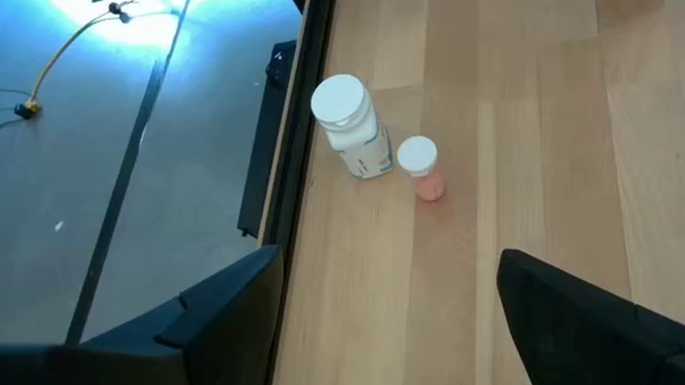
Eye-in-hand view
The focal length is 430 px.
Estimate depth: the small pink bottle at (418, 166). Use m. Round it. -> 0.28 m, roughly.
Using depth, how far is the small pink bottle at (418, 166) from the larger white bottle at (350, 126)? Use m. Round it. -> roughly 0.05 m
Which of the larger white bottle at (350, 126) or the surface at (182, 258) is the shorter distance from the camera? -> Closer: the larger white bottle at (350, 126)
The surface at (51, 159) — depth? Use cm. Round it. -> About 198 cm.
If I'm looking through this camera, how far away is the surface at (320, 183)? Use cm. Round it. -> Around 37 cm.
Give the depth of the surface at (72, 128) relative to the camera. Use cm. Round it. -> Estimated at 201 cm.
